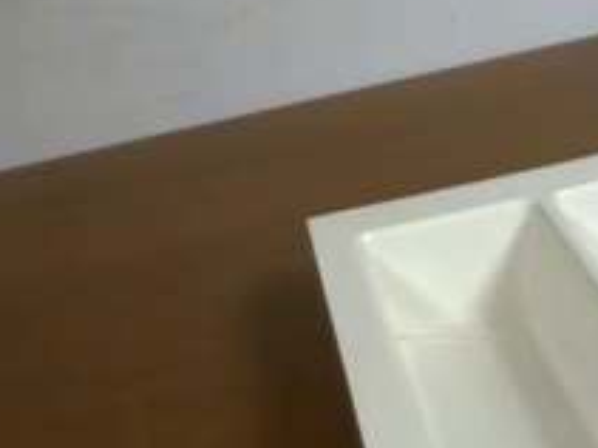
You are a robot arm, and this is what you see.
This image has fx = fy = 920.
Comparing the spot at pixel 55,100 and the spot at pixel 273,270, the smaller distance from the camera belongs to the spot at pixel 273,270.
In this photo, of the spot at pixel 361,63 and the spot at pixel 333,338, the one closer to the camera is the spot at pixel 333,338.
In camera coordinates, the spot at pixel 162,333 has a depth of 42.4 cm.
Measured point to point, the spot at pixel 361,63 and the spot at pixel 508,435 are 33.3 cm apart.
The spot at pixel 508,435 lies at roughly 33.5 cm from the camera.
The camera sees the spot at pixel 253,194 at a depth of 52.3 cm.
